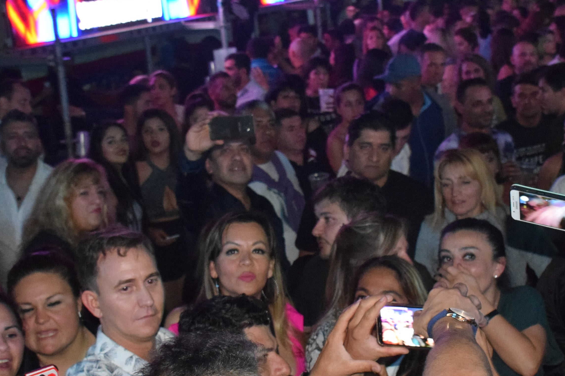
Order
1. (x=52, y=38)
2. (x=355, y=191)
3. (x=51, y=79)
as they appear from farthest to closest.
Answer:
1. (x=51, y=79)
2. (x=52, y=38)
3. (x=355, y=191)

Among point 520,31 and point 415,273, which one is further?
point 520,31

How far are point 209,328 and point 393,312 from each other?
1.66 feet

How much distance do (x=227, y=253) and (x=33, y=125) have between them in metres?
1.76

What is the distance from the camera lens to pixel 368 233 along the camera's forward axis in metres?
2.80

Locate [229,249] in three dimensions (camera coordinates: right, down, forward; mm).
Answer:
(-192, 226, 2886)

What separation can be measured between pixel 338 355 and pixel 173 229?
2750 millimetres

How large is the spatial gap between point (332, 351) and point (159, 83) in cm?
471

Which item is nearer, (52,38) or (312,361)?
(312,361)

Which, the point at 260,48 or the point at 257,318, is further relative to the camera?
the point at 260,48

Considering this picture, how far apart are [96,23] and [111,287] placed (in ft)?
16.4

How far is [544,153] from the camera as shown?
5.03 metres

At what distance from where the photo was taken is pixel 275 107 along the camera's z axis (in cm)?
530

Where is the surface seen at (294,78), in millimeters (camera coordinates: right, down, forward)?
(98, -867, 6311)

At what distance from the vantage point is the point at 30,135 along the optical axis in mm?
4111

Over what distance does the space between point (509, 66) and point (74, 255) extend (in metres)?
4.84

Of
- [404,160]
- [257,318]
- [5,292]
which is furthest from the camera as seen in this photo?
[404,160]

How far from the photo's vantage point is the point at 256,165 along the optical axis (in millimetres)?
4530

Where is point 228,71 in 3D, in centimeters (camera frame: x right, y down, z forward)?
(-47, -101, 696)

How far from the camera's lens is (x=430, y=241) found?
364cm

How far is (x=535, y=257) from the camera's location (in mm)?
3489

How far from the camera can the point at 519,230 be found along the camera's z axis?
352 centimetres

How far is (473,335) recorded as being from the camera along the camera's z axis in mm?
1591
